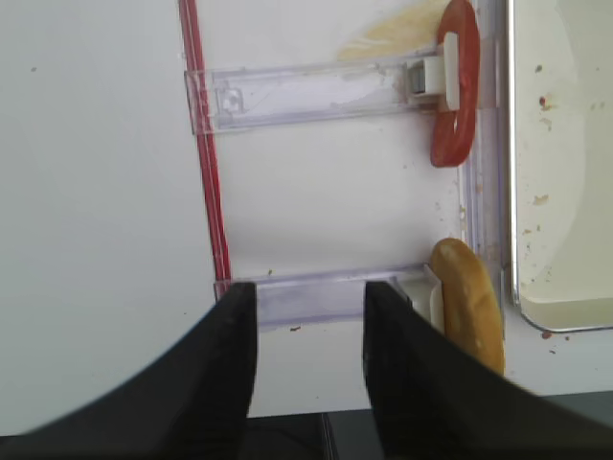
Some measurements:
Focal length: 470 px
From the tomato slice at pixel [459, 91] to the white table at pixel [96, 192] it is 9.1 in.
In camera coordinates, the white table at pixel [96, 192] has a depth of 12.0 in.
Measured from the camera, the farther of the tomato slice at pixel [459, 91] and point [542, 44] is point [542, 44].
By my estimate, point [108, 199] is 12.1 in from the camera.
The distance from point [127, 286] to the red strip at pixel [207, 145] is 4.3 in.
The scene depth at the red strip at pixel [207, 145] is 11.8 in.
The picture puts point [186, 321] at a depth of 12.7 in.
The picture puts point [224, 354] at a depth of 3.3 in.
